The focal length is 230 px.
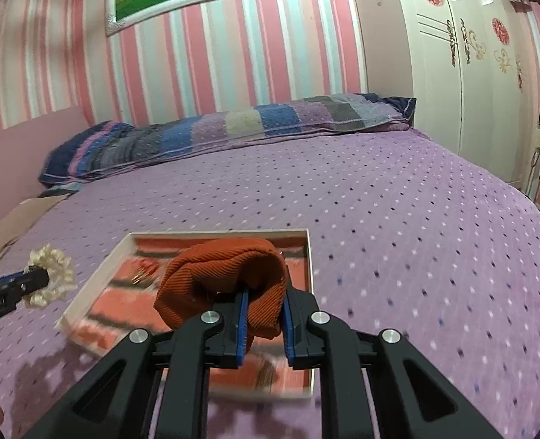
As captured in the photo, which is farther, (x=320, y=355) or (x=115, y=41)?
(x=115, y=41)

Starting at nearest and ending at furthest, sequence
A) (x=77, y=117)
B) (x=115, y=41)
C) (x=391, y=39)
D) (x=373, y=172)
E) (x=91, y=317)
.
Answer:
(x=91, y=317), (x=373, y=172), (x=391, y=39), (x=115, y=41), (x=77, y=117)

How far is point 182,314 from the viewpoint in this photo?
95mm

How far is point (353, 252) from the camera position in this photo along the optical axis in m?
0.331

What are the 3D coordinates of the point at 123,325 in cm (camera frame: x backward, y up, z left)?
(-24.4, -14.4, 19.6)

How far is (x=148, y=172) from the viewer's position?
0.880m

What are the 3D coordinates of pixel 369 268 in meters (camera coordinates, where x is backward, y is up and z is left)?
(-0.298, -0.068, -0.139)

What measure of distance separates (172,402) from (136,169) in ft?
3.746

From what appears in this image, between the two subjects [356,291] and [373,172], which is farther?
[373,172]

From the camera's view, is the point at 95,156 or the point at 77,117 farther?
the point at 77,117

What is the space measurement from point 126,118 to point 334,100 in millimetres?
1520

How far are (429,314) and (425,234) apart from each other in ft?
0.553

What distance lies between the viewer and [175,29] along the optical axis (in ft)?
3.716

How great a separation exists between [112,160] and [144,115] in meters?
0.690

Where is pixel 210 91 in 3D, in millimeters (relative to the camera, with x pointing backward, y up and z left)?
(-1412, 895, 409)

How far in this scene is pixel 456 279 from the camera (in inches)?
9.42

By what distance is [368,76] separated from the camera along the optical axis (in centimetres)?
134.6

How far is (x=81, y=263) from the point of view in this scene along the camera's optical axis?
0.369m

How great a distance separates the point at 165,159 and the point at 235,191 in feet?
1.957

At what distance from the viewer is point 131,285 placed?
0.312 meters

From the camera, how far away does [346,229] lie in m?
0.382

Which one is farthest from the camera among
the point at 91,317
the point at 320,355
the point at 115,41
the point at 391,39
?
the point at 115,41

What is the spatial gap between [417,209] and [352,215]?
0.144 meters
